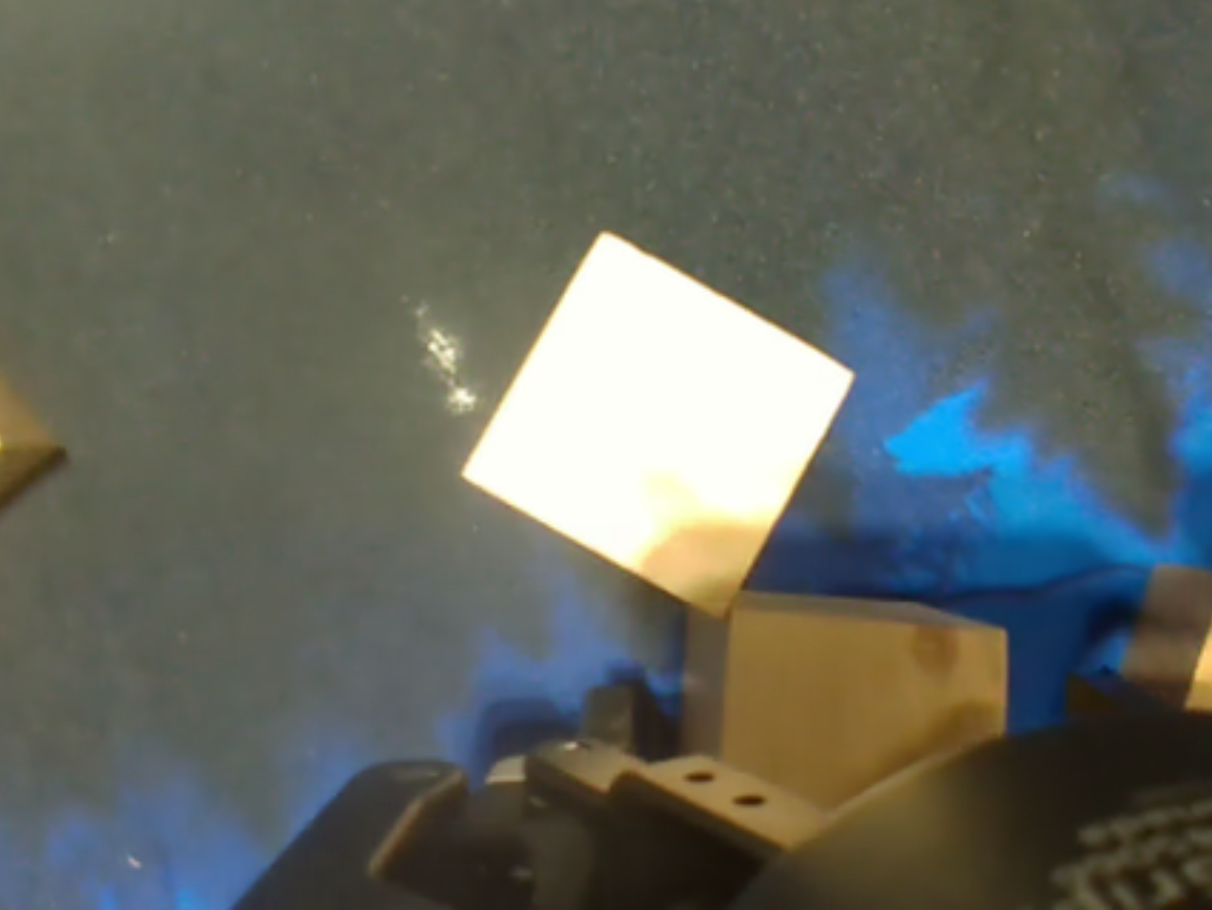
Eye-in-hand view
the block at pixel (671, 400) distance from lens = 218 millimeters
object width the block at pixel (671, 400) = 50 millimeters
